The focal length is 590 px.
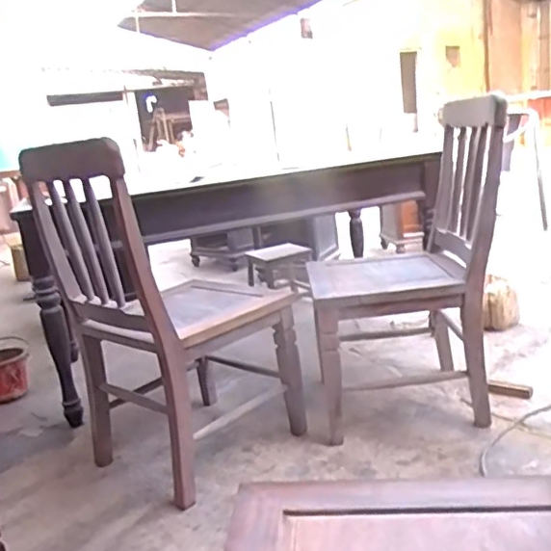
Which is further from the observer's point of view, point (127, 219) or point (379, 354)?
point (379, 354)

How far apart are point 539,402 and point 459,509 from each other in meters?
1.28

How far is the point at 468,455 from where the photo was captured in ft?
5.29

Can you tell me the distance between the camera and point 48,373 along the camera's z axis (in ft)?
8.29

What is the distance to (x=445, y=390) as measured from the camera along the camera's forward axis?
1982mm

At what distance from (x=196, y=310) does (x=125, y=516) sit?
58.1 centimetres

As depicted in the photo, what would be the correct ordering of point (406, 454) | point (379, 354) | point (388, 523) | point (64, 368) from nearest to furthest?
point (388, 523) < point (406, 454) < point (64, 368) < point (379, 354)

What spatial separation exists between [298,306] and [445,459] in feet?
2.90

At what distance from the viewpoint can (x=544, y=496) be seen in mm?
720

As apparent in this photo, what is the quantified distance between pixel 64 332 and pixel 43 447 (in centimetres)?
38.0

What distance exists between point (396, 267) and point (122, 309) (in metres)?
0.86

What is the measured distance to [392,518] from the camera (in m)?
0.70

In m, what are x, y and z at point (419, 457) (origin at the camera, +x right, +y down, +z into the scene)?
(0.399, 0.503, 1.622)

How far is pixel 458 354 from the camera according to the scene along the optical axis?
202.9 centimetres

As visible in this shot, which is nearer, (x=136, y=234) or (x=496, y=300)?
(x=136, y=234)

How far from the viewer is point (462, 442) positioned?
65.78 inches

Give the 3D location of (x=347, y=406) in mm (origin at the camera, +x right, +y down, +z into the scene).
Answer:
(233, 424, 1900)

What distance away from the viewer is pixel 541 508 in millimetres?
699

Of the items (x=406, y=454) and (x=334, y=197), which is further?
(x=334, y=197)

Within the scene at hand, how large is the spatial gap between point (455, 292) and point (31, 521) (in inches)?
51.51

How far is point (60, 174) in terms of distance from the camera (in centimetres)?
132.4

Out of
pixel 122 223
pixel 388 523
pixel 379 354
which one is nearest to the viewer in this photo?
pixel 388 523

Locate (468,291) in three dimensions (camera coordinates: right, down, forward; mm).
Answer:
(530, 44, 1607)
